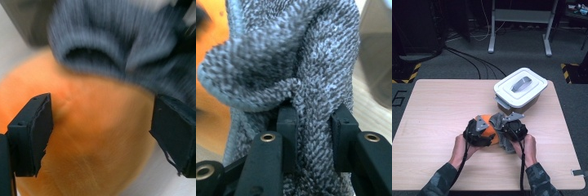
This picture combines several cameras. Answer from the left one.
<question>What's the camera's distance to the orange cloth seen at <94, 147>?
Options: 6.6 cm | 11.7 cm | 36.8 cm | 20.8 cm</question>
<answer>11.7 cm</answer>
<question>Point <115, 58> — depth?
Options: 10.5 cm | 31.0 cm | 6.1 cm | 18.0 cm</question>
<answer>10.5 cm</answer>
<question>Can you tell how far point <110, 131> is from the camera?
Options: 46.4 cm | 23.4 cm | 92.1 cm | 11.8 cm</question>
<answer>11.8 cm</answer>
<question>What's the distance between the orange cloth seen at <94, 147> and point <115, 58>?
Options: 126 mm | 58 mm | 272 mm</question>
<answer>58 mm</answer>
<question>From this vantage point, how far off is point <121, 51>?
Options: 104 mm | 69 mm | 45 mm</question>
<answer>104 mm</answer>
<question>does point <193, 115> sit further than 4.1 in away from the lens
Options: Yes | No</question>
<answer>No</answer>
